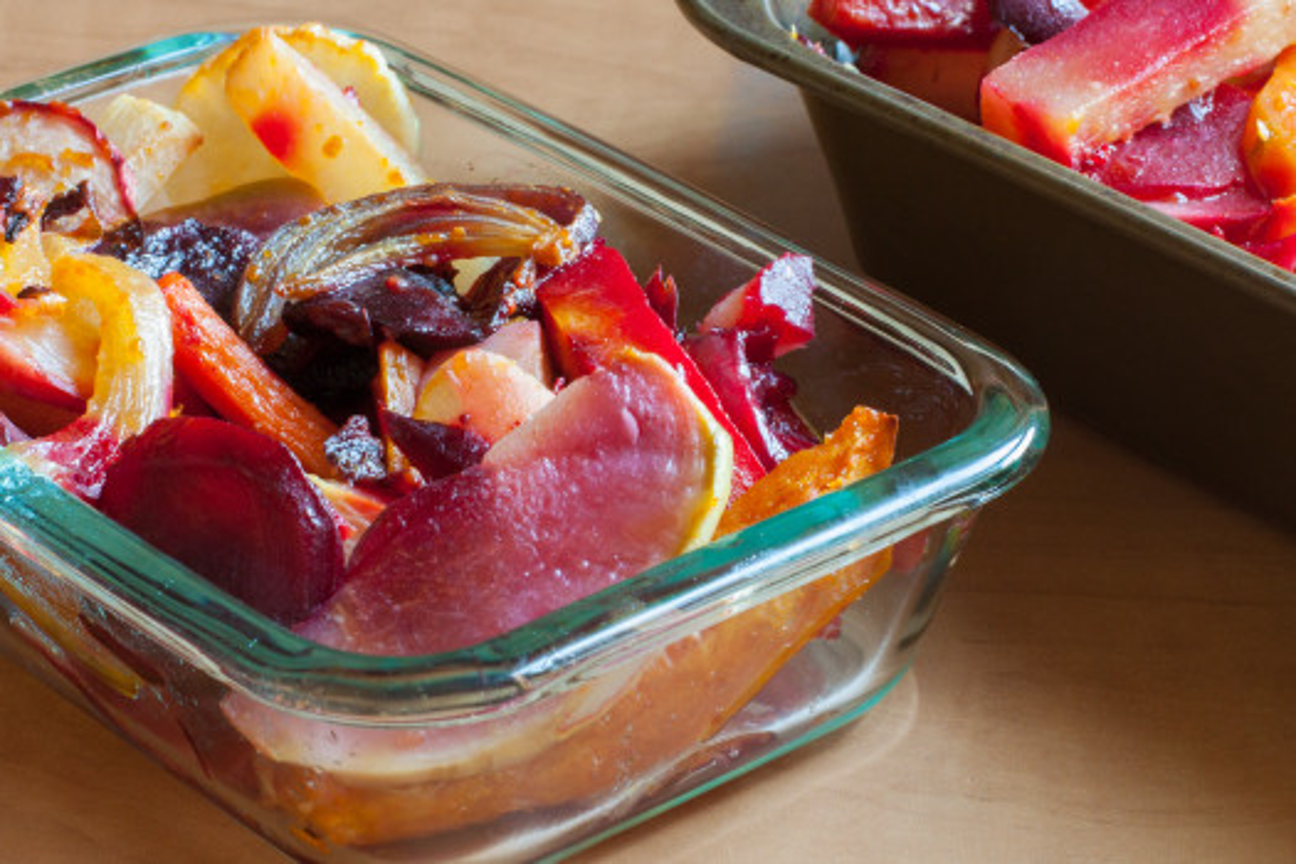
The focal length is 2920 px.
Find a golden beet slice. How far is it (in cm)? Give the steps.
Position in the image: (633, 709)
Opposite edges: (336, 843), (889, 462)
Size in pixels = √((889 − 336)² + (843 − 462)²) = 672 px
Actual size ≈ 9.7 cm
Distance from the camera = focal length × actual size / size in pixels = 2920 × 9.7 / 672 = 42.1 cm
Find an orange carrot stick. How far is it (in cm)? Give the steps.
Position in the image: (240, 378)
Opposite edges: (159, 280), (334, 475)
Size in pixels = √((334 − 159)² + (475 − 280)²) = 262 px
Actual size ≈ 4.2 cm
Distance from the camera = focal length × actual size / size in pixels = 2920 × 4.2 / 262 = 46.8 cm
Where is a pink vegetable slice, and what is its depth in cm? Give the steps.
Position in the image: (512, 566)
Opposite edges: (290, 764), (694, 398)
Size in pixels = √((694 − 290)² + (764 − 398)²) = 545 px
Actual size ≈ 7.8 cm
Distance from the camera = focal length × actual size / size in pixels = 2920 × 7.8 / 545 = 41.8 cm
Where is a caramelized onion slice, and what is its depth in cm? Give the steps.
Position in the image: (406, 243)
Opposite edges: (243, 282), (583, 201)
Size in pixels = √((583 − 243)² + (282 − 201)²) = 350 px
Actual size ≈ 5.9 cm
Distance from the camera = focal length × actual size / size in pixels = 2920 × 5.9 / 350 = 49.2 cm
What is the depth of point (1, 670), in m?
0.480
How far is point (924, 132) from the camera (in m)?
0.512
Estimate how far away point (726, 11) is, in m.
0.542
